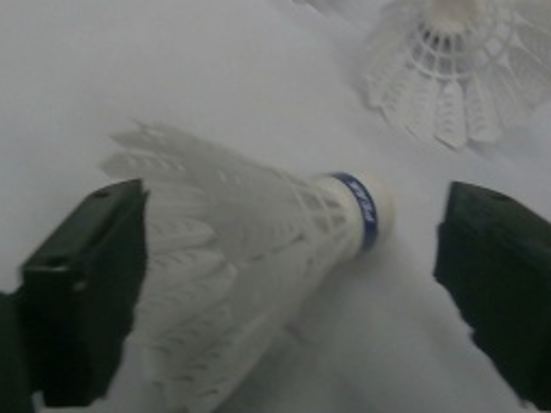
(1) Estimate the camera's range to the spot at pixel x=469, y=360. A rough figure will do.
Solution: 6 inches
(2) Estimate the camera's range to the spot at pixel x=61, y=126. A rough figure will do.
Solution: 6 inches
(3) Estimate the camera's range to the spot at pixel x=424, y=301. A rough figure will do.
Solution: 6 inches
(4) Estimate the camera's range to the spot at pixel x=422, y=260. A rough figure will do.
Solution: 6 inches
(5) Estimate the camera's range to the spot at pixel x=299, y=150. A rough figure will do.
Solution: 7 inches
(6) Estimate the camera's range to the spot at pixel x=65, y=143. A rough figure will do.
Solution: 6 inches
